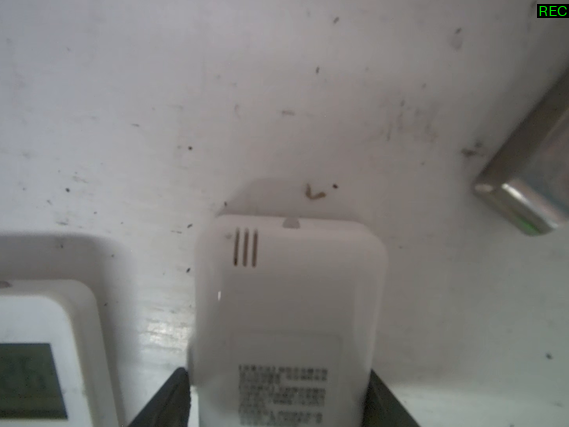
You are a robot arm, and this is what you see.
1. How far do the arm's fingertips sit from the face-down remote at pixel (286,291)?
4.1 cm
